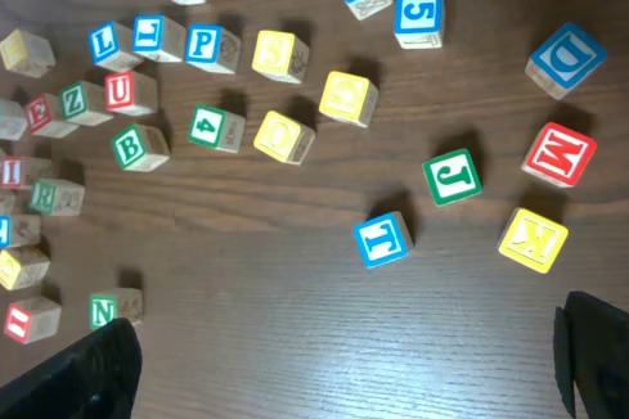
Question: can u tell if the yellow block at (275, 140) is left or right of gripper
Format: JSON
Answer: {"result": "left"}

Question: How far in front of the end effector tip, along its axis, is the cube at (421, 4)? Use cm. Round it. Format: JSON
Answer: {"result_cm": 23}

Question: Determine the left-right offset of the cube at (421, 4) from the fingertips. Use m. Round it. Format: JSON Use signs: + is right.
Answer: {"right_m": 0.05}

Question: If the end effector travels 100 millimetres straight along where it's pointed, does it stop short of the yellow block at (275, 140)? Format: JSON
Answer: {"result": true}

